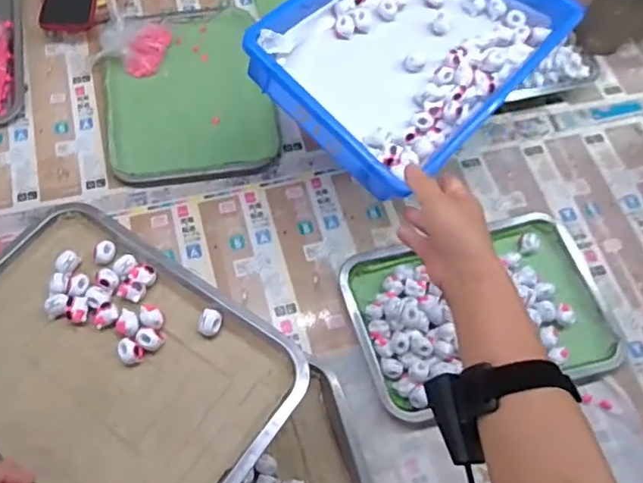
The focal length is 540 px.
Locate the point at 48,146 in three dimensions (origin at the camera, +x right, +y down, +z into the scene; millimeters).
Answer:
(-390, -135, 724)

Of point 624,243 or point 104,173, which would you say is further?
point 624,243

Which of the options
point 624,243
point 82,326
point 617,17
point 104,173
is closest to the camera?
point 82,326

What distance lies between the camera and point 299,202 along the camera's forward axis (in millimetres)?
751

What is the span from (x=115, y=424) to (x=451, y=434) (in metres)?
0.293

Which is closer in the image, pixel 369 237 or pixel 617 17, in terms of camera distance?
pixel 369 237

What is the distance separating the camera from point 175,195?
72.6 centimetres

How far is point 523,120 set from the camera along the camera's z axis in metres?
0.858

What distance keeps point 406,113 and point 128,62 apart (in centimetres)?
41.5

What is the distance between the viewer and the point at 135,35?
30.90 inches

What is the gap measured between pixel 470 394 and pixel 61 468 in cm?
34.9

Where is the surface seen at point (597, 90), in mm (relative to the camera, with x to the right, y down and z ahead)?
(399, -223, 891)

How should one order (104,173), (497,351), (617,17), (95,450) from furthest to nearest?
(617,17), (104,173), (95,450), (497,351)

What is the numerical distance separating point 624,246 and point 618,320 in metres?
0.105

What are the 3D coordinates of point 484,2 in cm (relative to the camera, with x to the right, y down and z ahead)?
(20.2, -30.5, 74.7)

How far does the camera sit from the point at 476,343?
0.434 metres

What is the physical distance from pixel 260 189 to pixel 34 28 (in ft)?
1.503

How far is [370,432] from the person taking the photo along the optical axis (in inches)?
25.13

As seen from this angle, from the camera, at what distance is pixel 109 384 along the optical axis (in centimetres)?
49.7

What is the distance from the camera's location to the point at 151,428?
1.574 feet

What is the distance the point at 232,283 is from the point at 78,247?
0.202 meters

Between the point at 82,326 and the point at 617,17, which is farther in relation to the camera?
the point at 617,17

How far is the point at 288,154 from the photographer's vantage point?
77.6 centimetres
